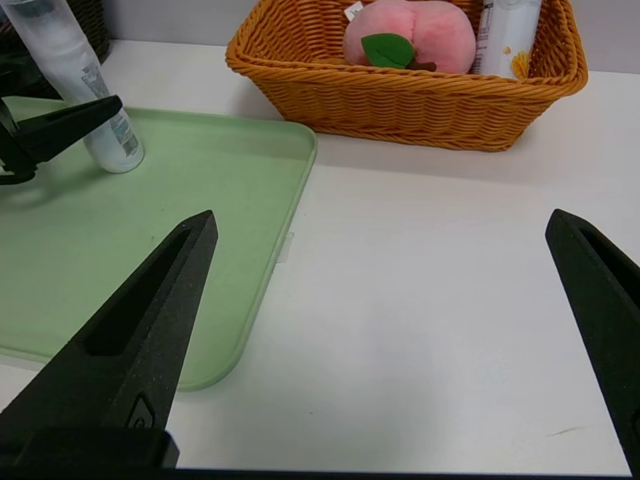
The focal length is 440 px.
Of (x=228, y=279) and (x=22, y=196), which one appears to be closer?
(x=228, y=279)

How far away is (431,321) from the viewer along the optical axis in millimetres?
288

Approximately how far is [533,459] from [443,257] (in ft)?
0.478

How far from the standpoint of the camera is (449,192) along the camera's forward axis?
37.0cm

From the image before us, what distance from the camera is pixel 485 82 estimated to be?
1.036ft

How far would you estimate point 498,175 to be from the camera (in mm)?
380

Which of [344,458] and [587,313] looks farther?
[344,458]

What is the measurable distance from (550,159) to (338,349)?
272 mm

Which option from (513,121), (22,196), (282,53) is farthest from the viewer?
(282,53)

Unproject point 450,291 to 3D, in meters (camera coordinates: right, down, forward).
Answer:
(0.093, 0.037, 0.304)

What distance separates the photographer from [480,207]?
1.171 ft

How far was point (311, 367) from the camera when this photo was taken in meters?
0.273

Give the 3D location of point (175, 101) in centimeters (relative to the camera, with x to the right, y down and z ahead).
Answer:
(-15.9, -15.3, 49.0)

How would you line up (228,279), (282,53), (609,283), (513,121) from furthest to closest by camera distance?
1. (282,53)
2. (513,121)
3. (228,279)
4. (609,283)

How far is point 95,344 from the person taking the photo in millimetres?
84

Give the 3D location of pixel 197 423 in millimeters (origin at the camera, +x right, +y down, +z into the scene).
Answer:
(-71, 107, 254)

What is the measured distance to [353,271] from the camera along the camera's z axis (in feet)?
1.052

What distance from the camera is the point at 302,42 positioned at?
0.490m

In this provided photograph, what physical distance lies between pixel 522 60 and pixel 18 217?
0.455 m

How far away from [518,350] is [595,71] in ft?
1.264

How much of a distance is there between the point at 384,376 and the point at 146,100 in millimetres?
407

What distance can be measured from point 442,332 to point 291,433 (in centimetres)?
11.4
